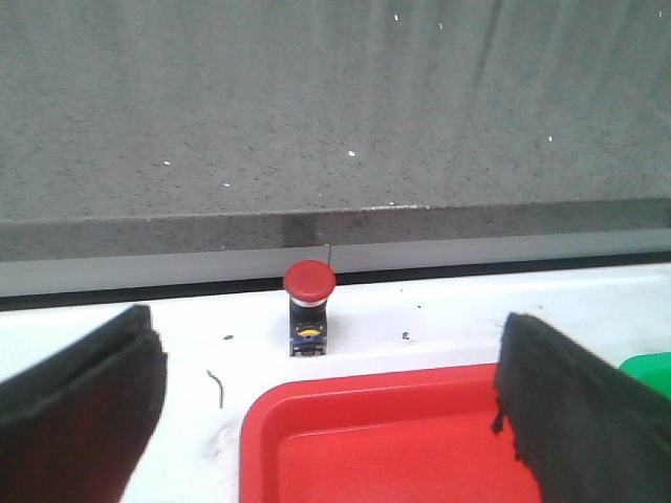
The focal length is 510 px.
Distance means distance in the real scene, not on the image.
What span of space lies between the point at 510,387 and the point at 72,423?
0.075 m

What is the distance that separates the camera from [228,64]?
1.966 ft

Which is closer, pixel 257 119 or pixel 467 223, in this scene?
pixel 467 223

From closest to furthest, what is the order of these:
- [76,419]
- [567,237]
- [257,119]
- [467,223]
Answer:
[76,419]
[467,223]
[567,237]
[257,119]

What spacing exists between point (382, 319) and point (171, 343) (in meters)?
0.176

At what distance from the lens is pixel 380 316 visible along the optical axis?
450 millimetres

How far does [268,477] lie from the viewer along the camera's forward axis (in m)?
0.327

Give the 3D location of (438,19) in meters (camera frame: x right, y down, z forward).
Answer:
(0.153, -0.312, 0.773)

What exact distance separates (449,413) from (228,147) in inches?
11.45

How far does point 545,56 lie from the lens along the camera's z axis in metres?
0.688

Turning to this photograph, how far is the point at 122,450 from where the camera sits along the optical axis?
0.085 m

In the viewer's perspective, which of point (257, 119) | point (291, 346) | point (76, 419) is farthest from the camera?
point (257, 119)

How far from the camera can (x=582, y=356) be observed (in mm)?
83

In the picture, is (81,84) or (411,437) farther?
(81,84)

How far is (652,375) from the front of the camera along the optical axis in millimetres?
392

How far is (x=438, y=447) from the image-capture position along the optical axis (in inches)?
14.37

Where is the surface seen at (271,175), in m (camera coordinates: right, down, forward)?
(-0.056, -0.045, 0.439)

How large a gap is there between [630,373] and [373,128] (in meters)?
0.304

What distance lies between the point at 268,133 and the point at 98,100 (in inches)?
6.99

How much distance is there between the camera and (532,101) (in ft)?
1.909

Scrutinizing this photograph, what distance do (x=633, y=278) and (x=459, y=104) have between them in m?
0.248

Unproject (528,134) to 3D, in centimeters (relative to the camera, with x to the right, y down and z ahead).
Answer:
(19.5, -9.5, 52.3)

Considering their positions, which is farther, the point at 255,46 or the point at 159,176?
the point at 255,46
